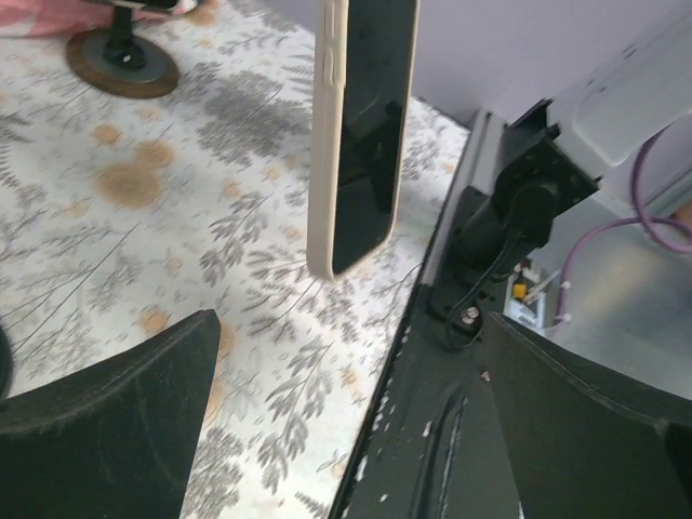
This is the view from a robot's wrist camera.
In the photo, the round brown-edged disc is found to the left of the gripper.
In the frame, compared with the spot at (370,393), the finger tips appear higher.
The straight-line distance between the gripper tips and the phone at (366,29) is 106 mm.
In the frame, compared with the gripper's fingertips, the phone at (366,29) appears higher.
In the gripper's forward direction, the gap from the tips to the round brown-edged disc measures 291 mm.
